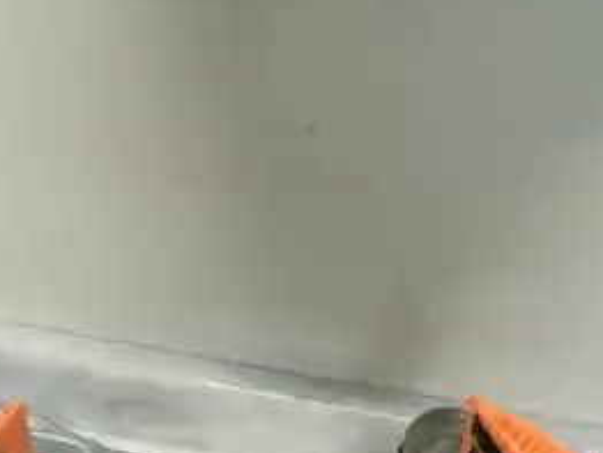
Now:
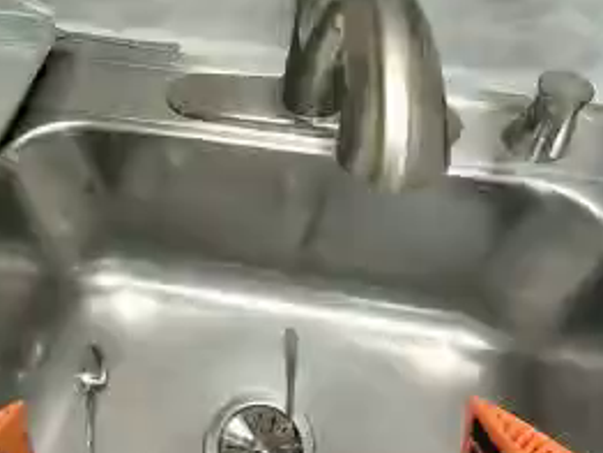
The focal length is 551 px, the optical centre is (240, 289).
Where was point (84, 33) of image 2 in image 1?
[125, 452]
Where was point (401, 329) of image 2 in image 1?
out of view
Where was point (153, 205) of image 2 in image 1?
out of view
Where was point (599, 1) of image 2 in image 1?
out of view
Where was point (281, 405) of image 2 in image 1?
out of view
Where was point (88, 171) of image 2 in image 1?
out of view
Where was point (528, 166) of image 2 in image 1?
out of view
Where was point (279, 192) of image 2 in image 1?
out of view
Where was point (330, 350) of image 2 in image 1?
out of view
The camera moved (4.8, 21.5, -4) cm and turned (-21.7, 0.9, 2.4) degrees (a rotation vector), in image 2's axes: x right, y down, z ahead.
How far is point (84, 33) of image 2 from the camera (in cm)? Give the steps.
Match in image 1: (125, 452)
Lens distortion: small
With the camera's turn undone = (125, 452) rotated by (21.7, -0.9, -2.4) degrees = (123, 244)
Disparity in y = 244 - 33 = 211 px
Pixels from centre = 244 - 289 = -45 px
Depth = (focal length * move down - pixels from centre * move ahead) / disparity = (551 * 21.5 - (-45) * (-4)) / 211 = (11846.5 - 180) / 211 = 11666.5 / 211 = 55.3 cm
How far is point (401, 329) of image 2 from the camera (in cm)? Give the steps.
Match in image 1: out of view, so can't triangulate
Depth by eye ≈ 61.1 cm
